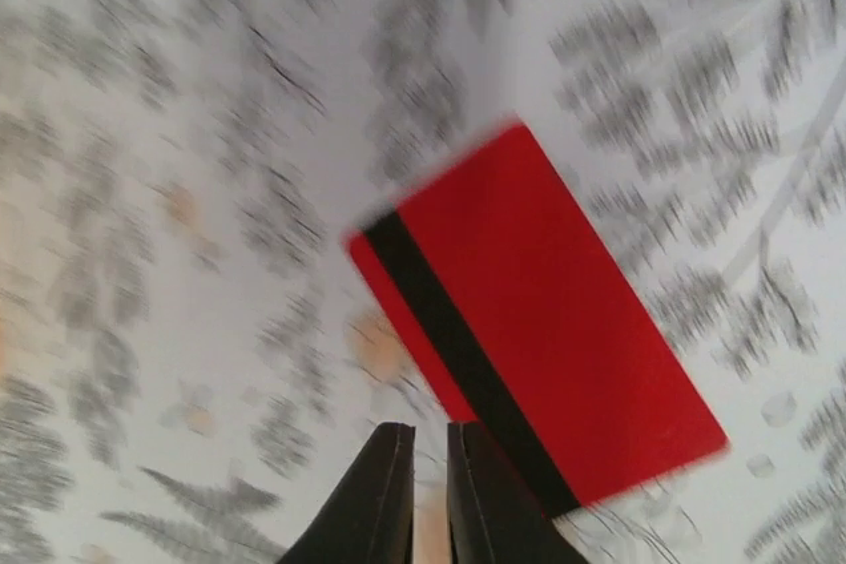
Q: Project the fingertip-to-red card vector onto the approach axis: how long is it? A rough figure will do.
A: 36 millimetres
Q: Relative to the gripper, how far over to the left or right is the red card? A rough figure will do.
A: right: 24 millimetres
